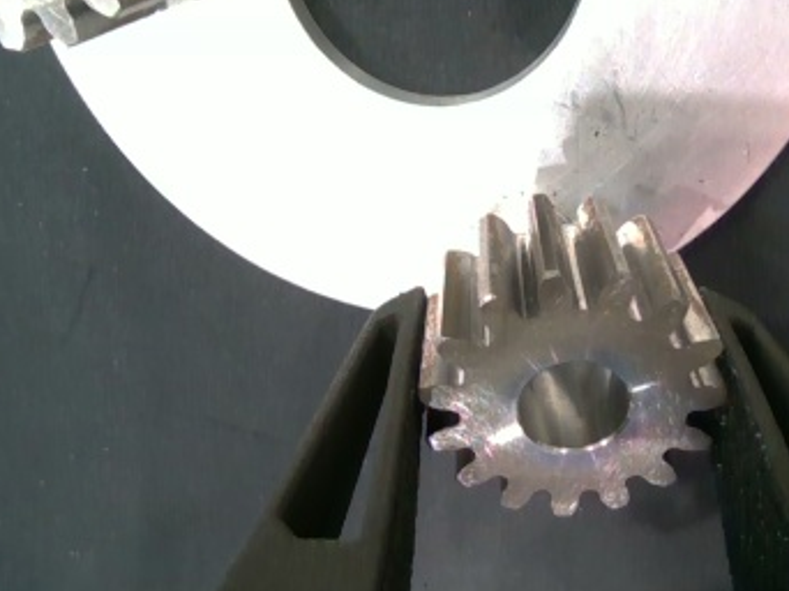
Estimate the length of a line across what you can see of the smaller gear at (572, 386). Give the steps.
Physical size ≈ 4.8 cm
Endpoints: (559, 513), (591, 203)
Size in pixels = sqrt((591 - 559)^2 + (513 - 203)^2) = 312 px
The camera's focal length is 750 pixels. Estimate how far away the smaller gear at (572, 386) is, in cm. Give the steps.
Distance from the camera = focal length * physical size / size in pixels = 750 * 4.8 / 312 = 11.5 cm
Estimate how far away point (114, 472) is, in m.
0.192
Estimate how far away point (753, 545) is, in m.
0.092
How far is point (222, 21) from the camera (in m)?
0.127
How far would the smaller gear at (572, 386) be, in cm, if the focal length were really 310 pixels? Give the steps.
Distance from the camera = focal length * physical size / size in pixels = 310 * 4.8 / 312 = 4.8 cm
